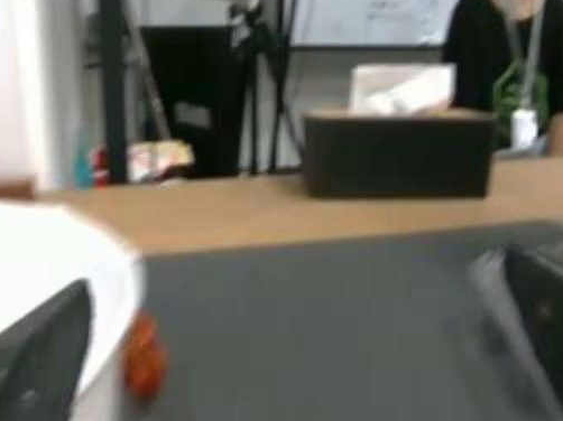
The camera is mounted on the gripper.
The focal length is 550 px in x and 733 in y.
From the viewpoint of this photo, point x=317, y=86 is 277.2 cm away.
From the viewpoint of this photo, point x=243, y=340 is 37.9 cm away.
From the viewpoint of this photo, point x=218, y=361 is 35.5 cm away.
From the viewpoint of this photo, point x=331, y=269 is 49.4 cm away.
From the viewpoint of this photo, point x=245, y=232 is 56.7 cm away.
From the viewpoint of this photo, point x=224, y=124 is 249.3 cm away.
